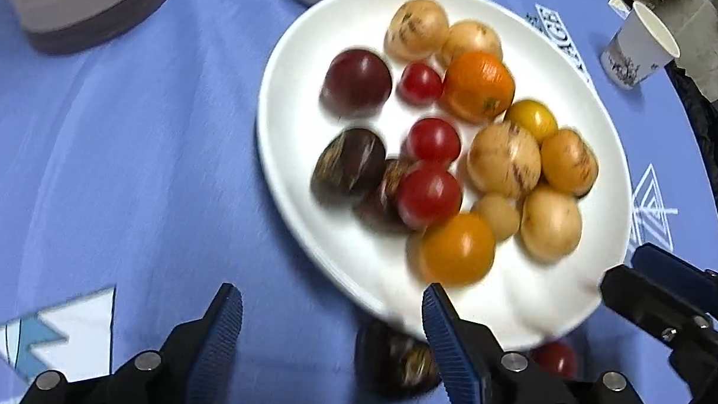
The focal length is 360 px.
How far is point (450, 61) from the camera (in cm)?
21.2
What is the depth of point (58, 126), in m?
0.198
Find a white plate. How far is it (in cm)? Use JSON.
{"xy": [295, 126], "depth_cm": 19.9}
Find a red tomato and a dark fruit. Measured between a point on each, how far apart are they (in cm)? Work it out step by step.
Red tomato: pixel (429, 194), depth ~ 15.0 cm
Dark fruit: pixel (347, 167), depth ~ 16.3 cm
Offset in the image plane ~ 3.6 cm
Depth offset = 16.3 - 15.0 = 1.3 cm
Total distance = sqrt(offset in the image plane**2 + depth offset**2) = sqrt(3.6**2 + 1.3**2) = 3.8 cm
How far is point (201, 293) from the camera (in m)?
0.174
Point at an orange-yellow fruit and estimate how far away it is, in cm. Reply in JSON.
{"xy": [458, 248], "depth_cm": 15.9}
